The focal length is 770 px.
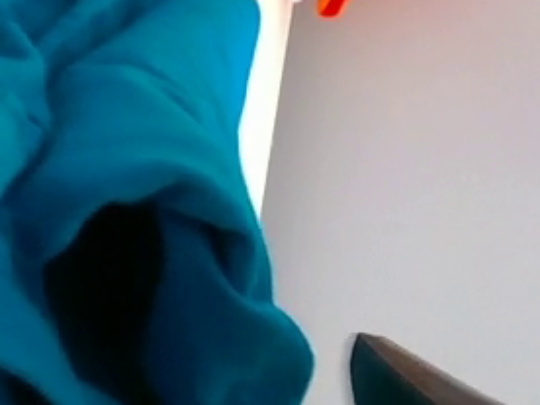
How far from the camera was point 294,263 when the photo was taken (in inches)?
29.75

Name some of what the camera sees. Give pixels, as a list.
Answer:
- crumpled teal shirt [18,235]

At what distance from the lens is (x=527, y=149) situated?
73.4cm

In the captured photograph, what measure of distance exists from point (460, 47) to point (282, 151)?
0.182 meters

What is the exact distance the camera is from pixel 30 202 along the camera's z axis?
0.115 metres

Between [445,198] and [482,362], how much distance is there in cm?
16.1

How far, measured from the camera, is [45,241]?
113 mm

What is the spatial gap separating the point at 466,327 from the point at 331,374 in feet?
0.444

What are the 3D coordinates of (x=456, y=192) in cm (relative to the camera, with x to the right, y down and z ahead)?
(16.5, -0.7, 74.2)

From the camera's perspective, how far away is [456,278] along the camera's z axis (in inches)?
29.47

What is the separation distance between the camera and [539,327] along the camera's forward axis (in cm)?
74.6

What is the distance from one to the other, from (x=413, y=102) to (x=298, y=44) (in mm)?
119

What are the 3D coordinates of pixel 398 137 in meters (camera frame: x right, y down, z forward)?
(0.111, -0.057, 0.741)

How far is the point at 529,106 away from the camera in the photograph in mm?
731

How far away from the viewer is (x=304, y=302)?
2.492 ft
